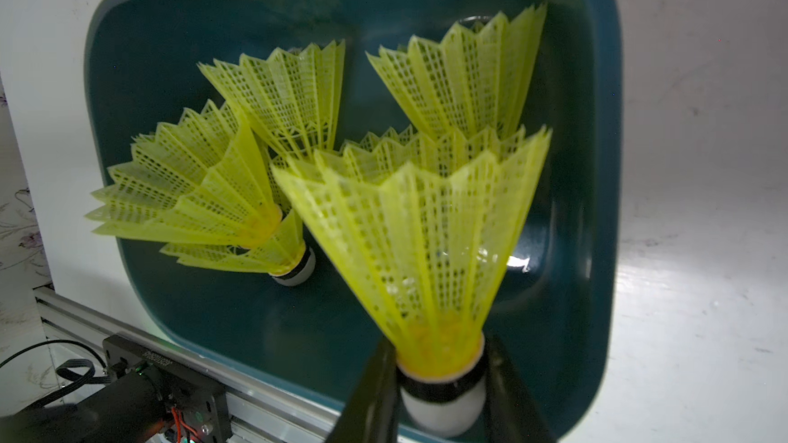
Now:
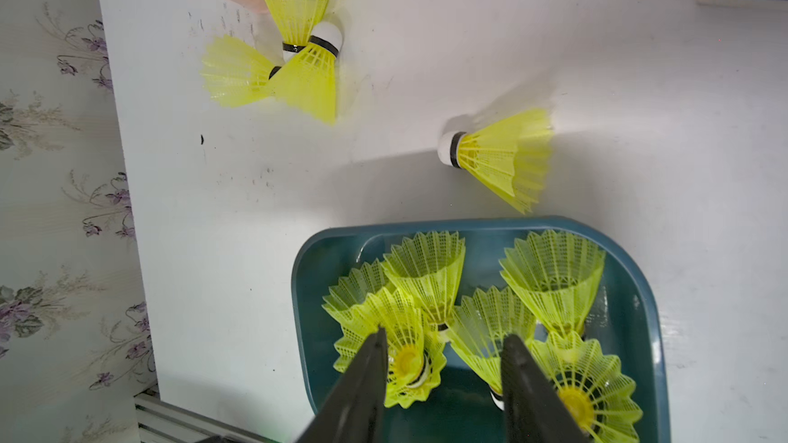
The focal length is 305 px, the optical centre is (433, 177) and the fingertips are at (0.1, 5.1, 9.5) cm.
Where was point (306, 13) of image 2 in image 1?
out of view
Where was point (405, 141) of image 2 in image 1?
out of view
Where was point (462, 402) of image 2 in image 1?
[341, 292]
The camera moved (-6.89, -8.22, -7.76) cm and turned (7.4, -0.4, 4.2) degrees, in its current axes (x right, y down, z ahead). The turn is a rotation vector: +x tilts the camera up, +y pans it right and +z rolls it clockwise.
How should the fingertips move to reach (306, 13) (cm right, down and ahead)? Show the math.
Match in image 1: out of view, so can't triangulate
Depth ≈ 25.7 cm
Right of the camera ≈ -10.7 cm
Down from the camera ≈ -12.9 cm
Offset = (right, down, depth) - fingertips = (-10.7, -12.9, 25.7) - (0.1, 5.1, 9.5) = (-10.8, -18.0, 16.2) cm
Between the fingers? no
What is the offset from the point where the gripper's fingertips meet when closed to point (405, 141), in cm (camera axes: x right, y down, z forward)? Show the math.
Match in image 1: out of view, so can't triangulate
Depth ≈ 26.0 cm
Right of the camera ≈ -2.4 cm
Down from the camera ≈ -2.9 cm
Offset = (right, down, depth) - fingertips = (-2.4, -2.9, 26.0) - (0.1, 5.1, 9.5) = (-2.5, -8.0, 16.5) cm
Between the fingers? no
